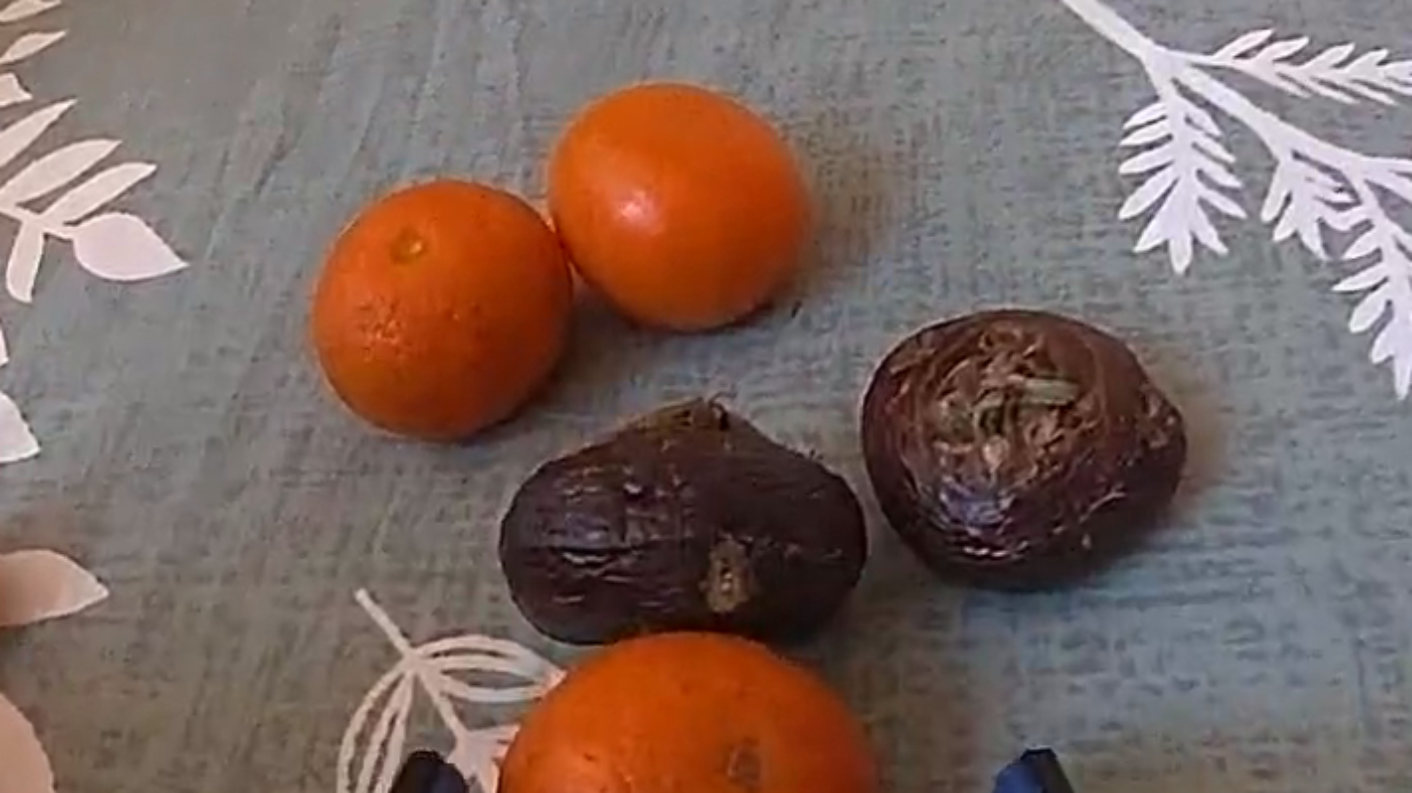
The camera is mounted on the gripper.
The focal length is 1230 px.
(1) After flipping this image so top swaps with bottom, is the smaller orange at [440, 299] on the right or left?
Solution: left
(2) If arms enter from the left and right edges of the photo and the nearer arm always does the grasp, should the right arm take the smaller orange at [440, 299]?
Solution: no
